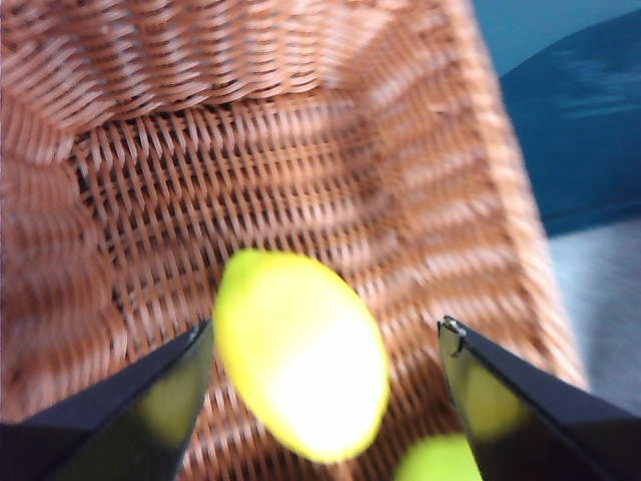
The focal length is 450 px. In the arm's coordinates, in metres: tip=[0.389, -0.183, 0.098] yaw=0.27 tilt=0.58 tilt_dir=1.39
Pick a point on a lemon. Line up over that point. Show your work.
Lemon: pixel (301, 353)
Spot straight below the gripper: (308, 330)
Error right in the picture ≈ -0.002 m
Error up in the picture ≈ -0.008 m
Picture right, in the arm's axes = (cos(yaw), sin(yaw)) = (cos(0.27), sin(0.27)) = (0.964, 0.267)
Picture up, in the arm's axes = (-sin(yaw), cos(yaw)) = (-0.267, 0.964)
Move = error right * picture right + error up * picture up = -0.002 * (0.964, 0.267) + (-0.008) * (-0.267, 0.964) = (0.000, -0.008) m
New position = tip + move = (0.389, -0.183) + (0.000, -0.008) = (0.389, -0.191) m
Distance to move = sqrt(0.000^2 + (-0.008)^2) = 0.008 m
Lined up before moving (within 0.02 m)? 0.008 < 0.02, so yes
